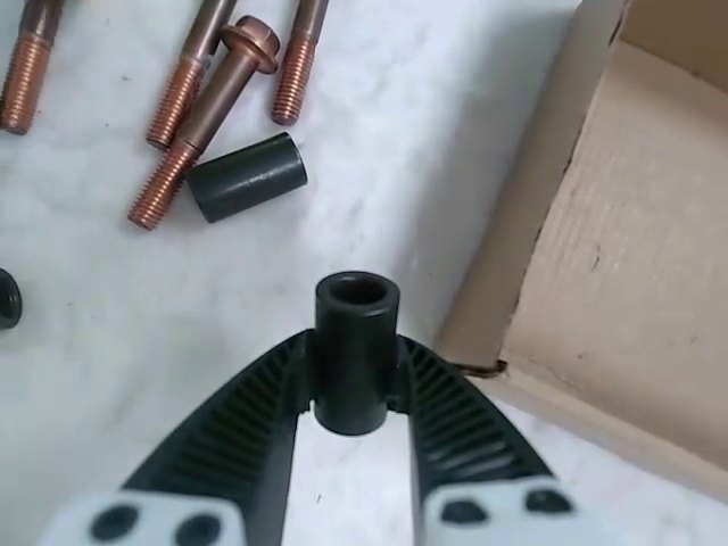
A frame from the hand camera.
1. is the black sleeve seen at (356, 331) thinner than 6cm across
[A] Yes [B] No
[A] Yes
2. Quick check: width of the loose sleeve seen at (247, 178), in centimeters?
1.7cm
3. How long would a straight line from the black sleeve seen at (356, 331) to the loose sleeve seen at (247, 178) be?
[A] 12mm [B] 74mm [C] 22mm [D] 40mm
[B] 74mm
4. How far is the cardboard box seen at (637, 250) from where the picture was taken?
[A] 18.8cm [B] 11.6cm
[A] 18.8cm
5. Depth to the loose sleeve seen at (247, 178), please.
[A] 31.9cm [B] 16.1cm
[B] 16.1cm
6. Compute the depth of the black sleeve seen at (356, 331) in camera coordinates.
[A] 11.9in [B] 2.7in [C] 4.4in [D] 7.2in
[C] 4.4in
